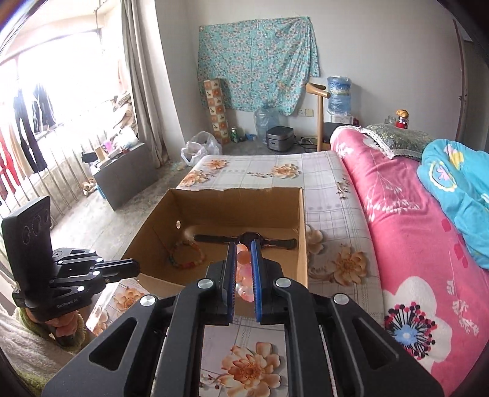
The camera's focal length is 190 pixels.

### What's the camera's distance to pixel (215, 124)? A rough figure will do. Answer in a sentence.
The estimated depth of pixel (215, 124) from the camera is 200 cm.

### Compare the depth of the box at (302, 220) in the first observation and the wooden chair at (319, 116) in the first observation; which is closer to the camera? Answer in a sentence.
Of the box at (302, 220) in the first observation and the wooden chair at (319, 116) in the first observation, the lower depth value goes to the box.

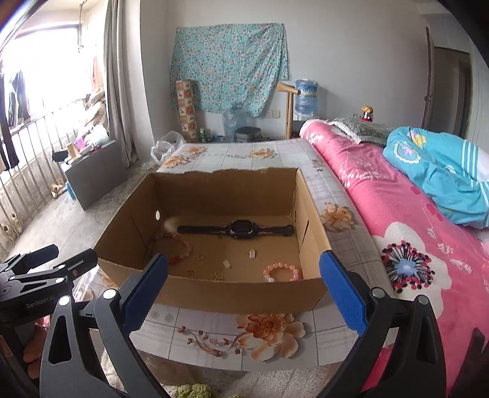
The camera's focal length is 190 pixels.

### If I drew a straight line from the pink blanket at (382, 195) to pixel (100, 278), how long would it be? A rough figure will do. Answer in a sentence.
The segment joining the pink blanket at (382, 195) and pixel (100, 278) has a length of 67 cm.

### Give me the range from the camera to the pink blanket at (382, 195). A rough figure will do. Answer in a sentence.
The z-distance from the camera to the pink blanket at (382, 195) is 38 cm.

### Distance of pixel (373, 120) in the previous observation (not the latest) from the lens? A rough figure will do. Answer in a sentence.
Looking through the camera, pixel (373, 120) in the previous observation (not the latest) is about 160 cm away.

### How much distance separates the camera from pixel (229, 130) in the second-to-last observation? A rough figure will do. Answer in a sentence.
The picture puts pixel (229, 130) in the second-to-last observation at a depth of 212 cm.

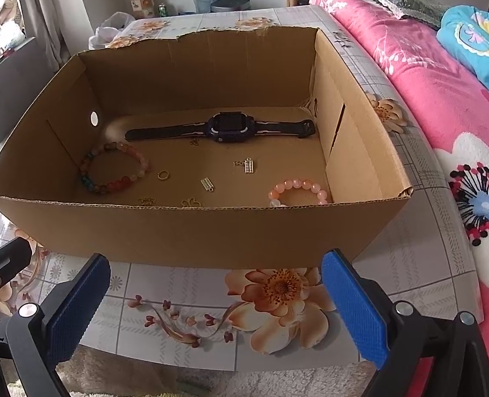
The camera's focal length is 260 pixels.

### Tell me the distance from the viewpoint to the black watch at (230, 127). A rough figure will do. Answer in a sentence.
Relative to the camera, the black watch at (230, 127) sits at a depth of 29 cm.

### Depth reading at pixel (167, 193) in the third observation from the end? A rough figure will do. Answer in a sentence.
Looking through the camera, pixel (167, 193) in the third observation from the end is about 41 cm away.

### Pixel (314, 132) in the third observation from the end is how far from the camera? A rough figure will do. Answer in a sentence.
Measured from the camera, pixel (314, 132) in the third observation from the end is 195 cm away.

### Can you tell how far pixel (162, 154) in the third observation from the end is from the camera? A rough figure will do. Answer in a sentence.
The camera's distance to pixel (162, 154) in the third observation from the end comes out to 191 cm.

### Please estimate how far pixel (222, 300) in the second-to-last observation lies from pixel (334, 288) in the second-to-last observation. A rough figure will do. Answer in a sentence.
The direct distance between pixel (222, 300) in the second-to-last observation and pixel (334, 288) in the second-to-last observation works out to 16 cm.

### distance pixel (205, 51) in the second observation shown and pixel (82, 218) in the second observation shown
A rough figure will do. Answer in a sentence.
The 3D distance between pixel (205, 51) in the second observation shown and pixel (82, 218) in the second observation shown comes to 209 cm.

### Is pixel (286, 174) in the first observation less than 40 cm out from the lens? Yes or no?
No

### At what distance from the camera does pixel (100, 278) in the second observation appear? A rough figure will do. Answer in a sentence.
Pixel (100, 278) in the second observation lies at roughly 27 cm from the camera.

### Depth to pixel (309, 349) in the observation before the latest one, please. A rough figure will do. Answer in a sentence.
From where the picture was taken, pixel (309, 349) in the observation before the latest one is about 18 cm away.

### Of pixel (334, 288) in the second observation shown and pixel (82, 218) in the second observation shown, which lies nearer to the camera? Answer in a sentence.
Of pixel (334, 288) in the second observation shown and pixel (82, 218) in the second observation shown, the one in front from the camera's view is pixel (334, 288) in the second observation shown.

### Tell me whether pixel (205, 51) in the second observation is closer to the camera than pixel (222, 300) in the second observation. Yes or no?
No

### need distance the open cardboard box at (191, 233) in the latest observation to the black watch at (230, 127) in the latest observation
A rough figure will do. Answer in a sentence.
Measured in 3D, the distance from the open cardboard box at (191, 233) in the latest observation to the black watch at (230, 127) in the latest observation is 17 cm.

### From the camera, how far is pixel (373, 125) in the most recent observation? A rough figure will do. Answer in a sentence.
Measured from the camera, pixel (373, 125) in the most recent observation is 16 cm away.

